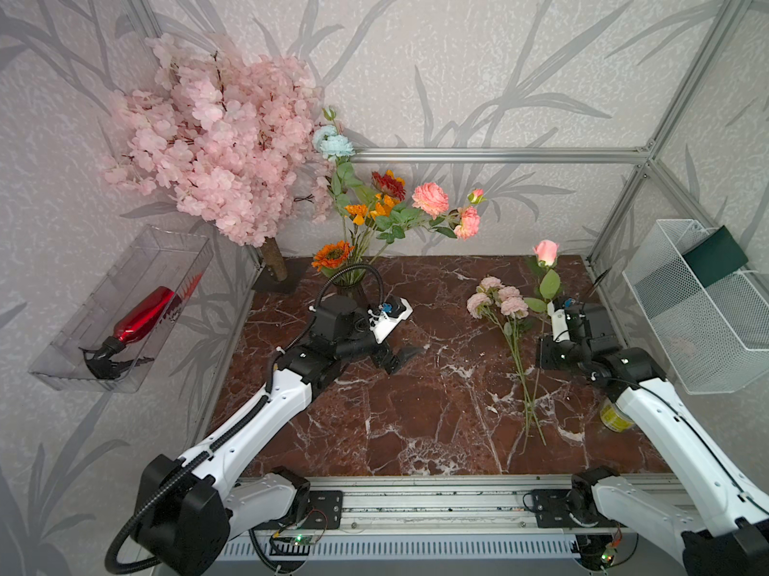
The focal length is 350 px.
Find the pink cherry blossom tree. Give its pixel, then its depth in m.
(252, 167), 0.807 m
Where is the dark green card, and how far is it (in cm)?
(718, 256), 73.3 cm
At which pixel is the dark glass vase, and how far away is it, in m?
(345, 296), 0.637 m
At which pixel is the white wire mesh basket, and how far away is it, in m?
(728, 339), 0.613 m
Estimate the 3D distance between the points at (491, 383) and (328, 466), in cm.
45.3
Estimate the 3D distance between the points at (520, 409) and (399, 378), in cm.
32.2
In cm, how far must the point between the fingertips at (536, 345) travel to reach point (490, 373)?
19.8
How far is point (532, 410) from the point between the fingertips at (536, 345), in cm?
19.8
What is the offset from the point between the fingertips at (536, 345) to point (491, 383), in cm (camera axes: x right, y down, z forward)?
-6.9, 12.3, 14.0
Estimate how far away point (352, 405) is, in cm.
90.0
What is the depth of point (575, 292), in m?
1.14
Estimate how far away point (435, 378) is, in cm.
95.2
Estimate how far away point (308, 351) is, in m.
0.59
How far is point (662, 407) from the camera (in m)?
0.48
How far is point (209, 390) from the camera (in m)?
0.98
